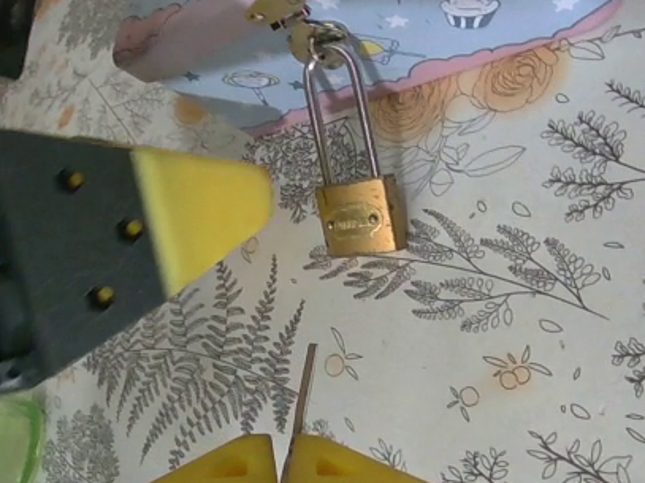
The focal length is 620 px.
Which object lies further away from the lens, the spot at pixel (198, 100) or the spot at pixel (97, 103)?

The spot at pixel (97, 103)

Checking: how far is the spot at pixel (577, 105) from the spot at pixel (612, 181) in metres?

Approx. 0.028 meters

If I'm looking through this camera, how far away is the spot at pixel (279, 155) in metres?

Approx. 0.275 meters

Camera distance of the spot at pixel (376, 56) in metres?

Approx. 0.217 meters

